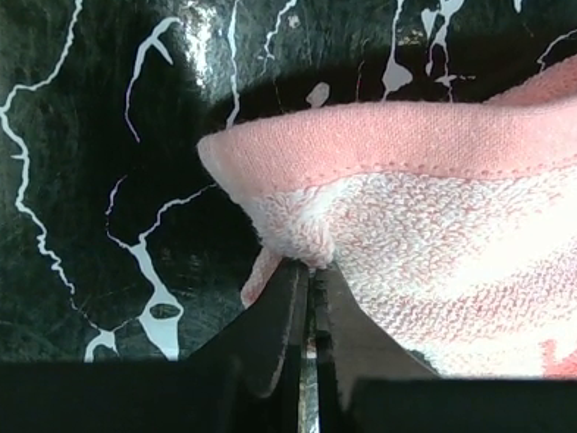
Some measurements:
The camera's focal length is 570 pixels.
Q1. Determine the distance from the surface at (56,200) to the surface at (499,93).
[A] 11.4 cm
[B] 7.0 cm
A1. [A] 11.4 cm

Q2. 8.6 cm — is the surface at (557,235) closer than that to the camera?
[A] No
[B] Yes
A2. [A] No

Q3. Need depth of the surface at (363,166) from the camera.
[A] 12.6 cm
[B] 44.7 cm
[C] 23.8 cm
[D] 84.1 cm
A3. [A] 12.6 cm

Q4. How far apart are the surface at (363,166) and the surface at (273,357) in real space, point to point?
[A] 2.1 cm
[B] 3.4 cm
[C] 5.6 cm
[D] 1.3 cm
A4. [C] 5.6 cm

